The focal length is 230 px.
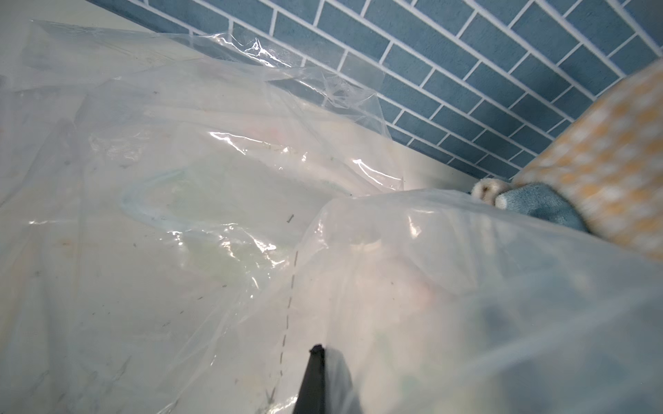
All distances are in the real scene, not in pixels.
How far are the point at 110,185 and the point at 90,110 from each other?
0.10 metres

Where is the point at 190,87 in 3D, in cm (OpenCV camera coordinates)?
(-18.7, -16.3, 31.8)

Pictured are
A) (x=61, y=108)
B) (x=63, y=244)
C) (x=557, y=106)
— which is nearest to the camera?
(x=63, y=244)

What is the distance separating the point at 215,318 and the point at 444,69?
1.547 feet

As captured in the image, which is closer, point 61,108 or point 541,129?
point 61,108

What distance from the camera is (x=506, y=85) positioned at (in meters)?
0.41

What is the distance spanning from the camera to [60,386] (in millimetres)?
153

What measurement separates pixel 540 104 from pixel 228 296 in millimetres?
598

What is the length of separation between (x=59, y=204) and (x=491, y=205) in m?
0.47

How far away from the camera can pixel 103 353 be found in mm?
167

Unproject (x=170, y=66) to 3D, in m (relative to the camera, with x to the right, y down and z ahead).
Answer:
(-0.218, -0.194, 0.323)

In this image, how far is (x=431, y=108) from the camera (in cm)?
44.5

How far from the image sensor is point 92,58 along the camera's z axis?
0.920 feet

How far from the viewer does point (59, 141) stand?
0.22 m

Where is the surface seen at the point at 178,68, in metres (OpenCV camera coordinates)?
(-0.209, -0.194, 0.327)

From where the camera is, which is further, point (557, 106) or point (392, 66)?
point (557, 106)

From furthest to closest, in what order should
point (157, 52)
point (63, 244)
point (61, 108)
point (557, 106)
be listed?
1. point (557, 106)
2. point (157, 52)
3. point (61, 108)
4. point (63, 244)

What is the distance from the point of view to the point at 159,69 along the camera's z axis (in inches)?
12.32

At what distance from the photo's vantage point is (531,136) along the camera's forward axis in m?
0.49

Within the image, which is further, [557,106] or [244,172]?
[557,106]

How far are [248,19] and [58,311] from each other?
39.1 centimetres

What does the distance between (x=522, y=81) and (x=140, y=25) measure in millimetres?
627

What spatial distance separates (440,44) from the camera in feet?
1.19
